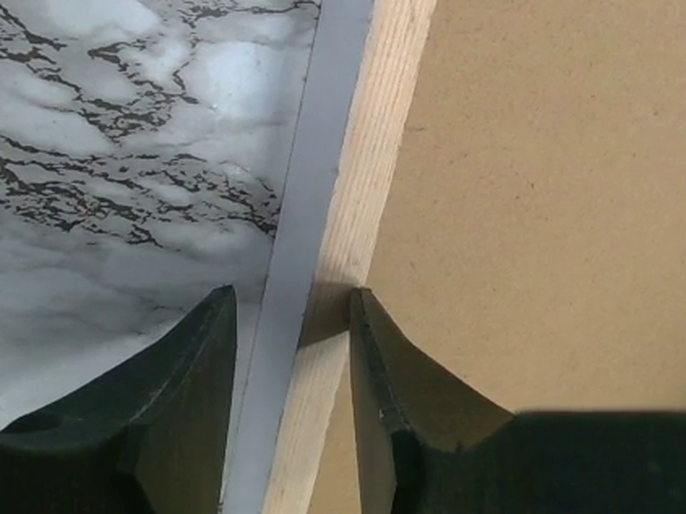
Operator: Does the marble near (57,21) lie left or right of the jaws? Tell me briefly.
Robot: I'd say left.
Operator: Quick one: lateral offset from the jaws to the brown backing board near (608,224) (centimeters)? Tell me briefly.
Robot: For the brown backing board near (608,224): 10.3 cm to the right.
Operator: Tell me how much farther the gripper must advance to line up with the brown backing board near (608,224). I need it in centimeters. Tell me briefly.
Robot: Looks like 5.3 cm.
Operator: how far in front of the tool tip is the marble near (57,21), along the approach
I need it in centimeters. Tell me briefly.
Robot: Roughly 2.1 cm ahead of the tips.
